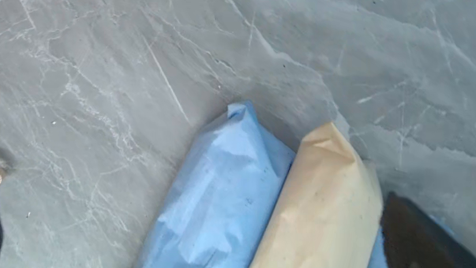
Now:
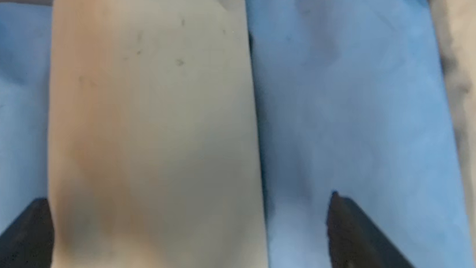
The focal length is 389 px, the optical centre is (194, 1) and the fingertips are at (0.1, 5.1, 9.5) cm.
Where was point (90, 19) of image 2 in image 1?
[333, 173]
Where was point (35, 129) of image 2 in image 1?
[272, 197]
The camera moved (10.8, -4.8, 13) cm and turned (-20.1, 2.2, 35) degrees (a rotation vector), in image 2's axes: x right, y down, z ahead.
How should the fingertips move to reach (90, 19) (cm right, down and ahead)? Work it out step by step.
In image 1: (333, 173)
Lens distortion: small
Corrected for the turn = (333, 173) rotated by (20.1, -2.2, -35) degrees = (340, -64)
Parallax in x = 340 − 90 = 250 px
Pixels from centre = 340 − 194 = 146 px
Depth = (focal length × move right − pixels from centre × move ahead) / parallax = (389 × 10.8 − 146 × 13) / 250 = (4201.2 − 1898) / 250 = 2303.2 / 250 = 9.2 cm
Right of the camera = (x − centre x) × depth / focal length = (90 − 194) × 9.2 / 389 = -2.5 cm
Down from the camera = (y − centre y) × depth / focal length = (19 − 1) × 9.2 / 389 = 0.4 cm
Offset = (right, down, depth) − fingertips = (-2.5, 0.4, 9.2) − (0.1, 5.1, 9.5) = (-2.6, -4.7, -0.3) cm
Would the fingertips close on that exact spot? no
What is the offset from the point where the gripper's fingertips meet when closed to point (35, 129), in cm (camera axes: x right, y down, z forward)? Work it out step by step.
In image 1: (272, 197)
Lens distortion: small
Corrected for the turn = (272, 197) rotated by (20.1, -2.2, -35) degrees = (303, -14)
Parallax in x = 303 − 35 = 268 px
Pixels from centre = 303 − 194 = 109 px
Depth = (focal length × move right − pixels from centre × move ahead) / parallax = (389 × 10.8 − 109 × 13) / 268 = (4201.2 − 1417) / 268 = 2784.2 / 268 = 10.4 cm
Right of the camera ≈ -4.2 cm
Down from the camera ≈ 3.2 cm
Offset = (right, down, depth) − fingertips = (-4.2, 3.2, 10.4) − (0.1, 5.1, 9.5) = (-4.3, -1.9, 0.9) cm
Would the fingertips close on that exact spot? no
